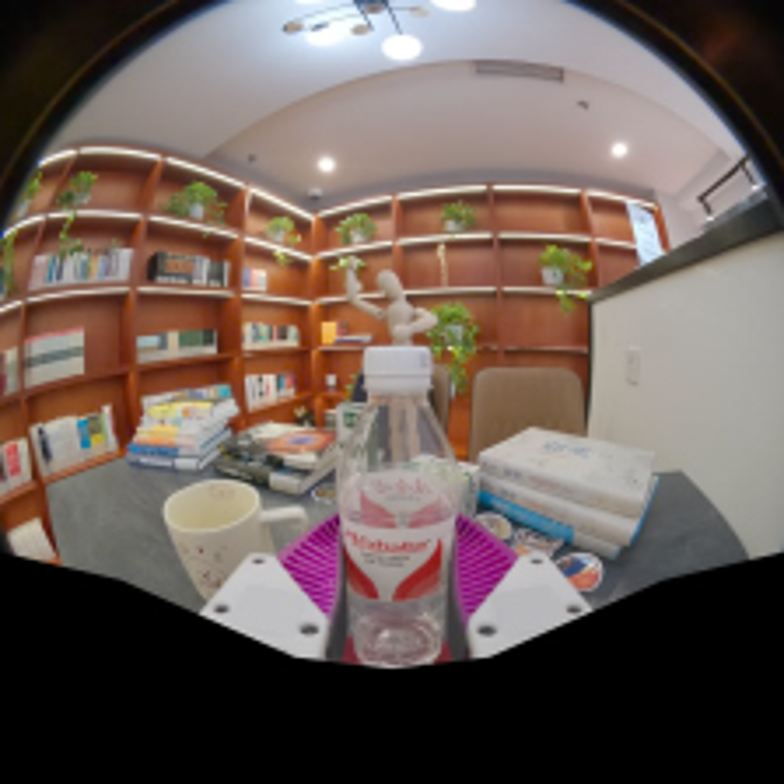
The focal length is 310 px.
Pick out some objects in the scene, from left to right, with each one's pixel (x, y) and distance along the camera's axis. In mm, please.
- stack of books: [162, 267], 1277 mm
- stack of books: [183, 428], 531 mm
- stack of books: [190, 341], 1591 mm
- white mug: [211, 526], 228 mm
- stack of books: [264, 390], 2235 mm
- green potted plant: [355, 229], 2298 mm
- green potted plant: [456, 334], 2137 mm
- green potted plant: [456, 215], 2037 mm
- brown chair: [505, 400], 935 mm
- green potted plant: [565, 271], 1825 mm
- round coaster: [582, 568], 226 mm
- white book: [589, 470], 303 mm
- stack of books: [596, 498], 261 mm

